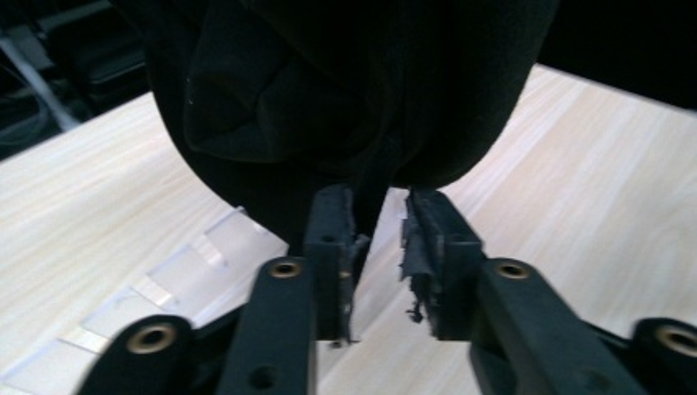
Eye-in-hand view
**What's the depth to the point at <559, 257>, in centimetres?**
The depth is 27 cm.

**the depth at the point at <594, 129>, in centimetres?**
The depth is 37 cm.

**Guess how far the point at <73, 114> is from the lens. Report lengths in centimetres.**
Somewhere near 130 cm.

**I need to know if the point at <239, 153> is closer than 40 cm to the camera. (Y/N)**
Y

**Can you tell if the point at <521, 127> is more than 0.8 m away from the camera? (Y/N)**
N

